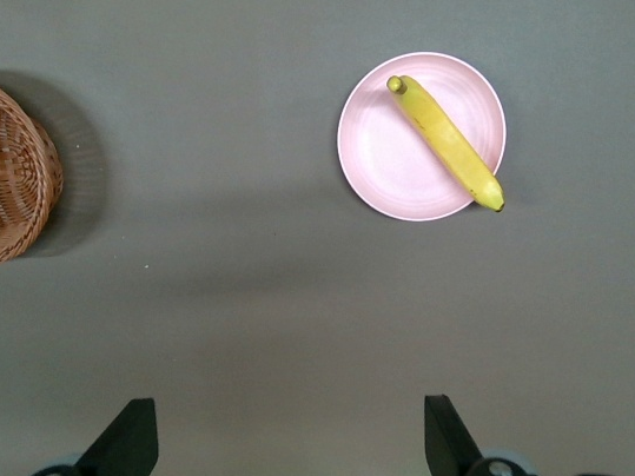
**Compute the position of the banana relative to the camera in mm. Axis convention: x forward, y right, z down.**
500, 119, -131

